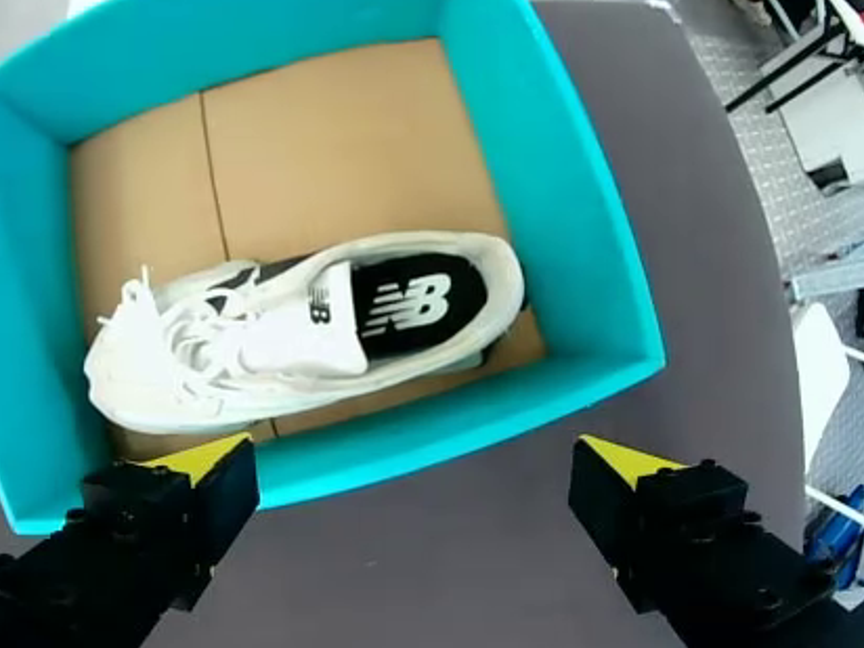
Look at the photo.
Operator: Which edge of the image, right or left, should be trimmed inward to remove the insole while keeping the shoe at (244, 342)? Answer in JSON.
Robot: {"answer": "right"}
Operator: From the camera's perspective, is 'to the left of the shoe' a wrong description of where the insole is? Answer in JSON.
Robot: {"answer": "yes"}
